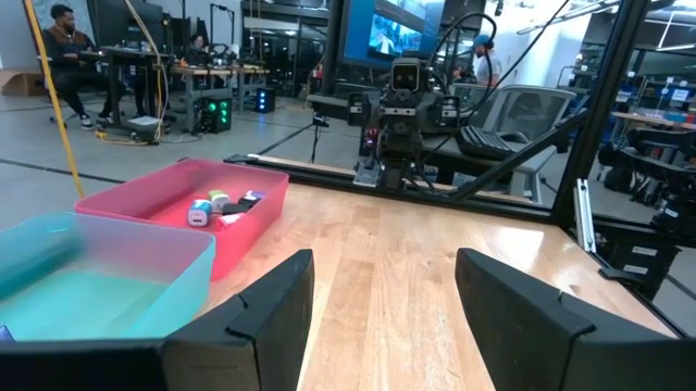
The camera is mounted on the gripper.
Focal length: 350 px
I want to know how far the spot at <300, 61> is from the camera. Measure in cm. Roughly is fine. Depth: 516 cm.
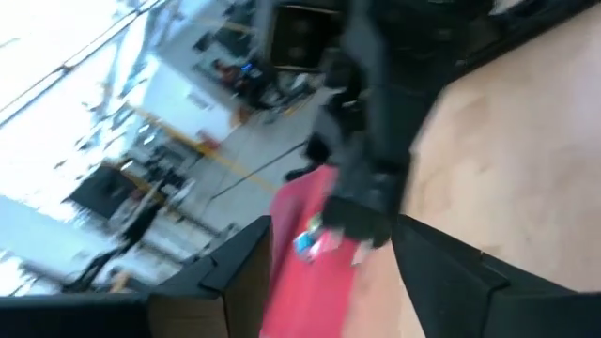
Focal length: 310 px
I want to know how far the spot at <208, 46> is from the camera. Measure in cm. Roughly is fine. Depth: 414 cm.
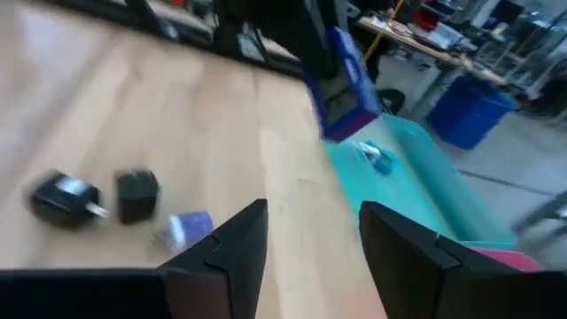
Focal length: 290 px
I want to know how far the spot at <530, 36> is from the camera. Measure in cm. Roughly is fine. Depth: 368 cm.
